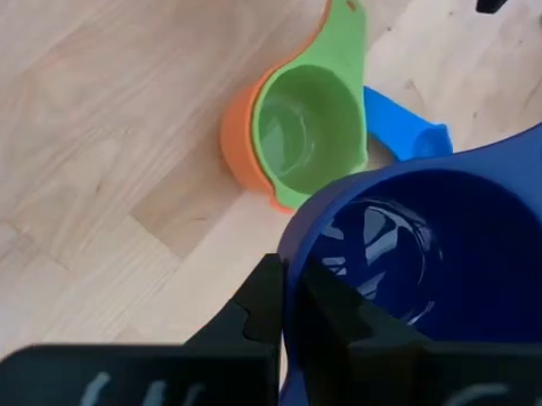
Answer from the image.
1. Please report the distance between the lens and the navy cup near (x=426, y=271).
0.137 metres.
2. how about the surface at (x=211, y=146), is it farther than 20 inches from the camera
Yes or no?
No.
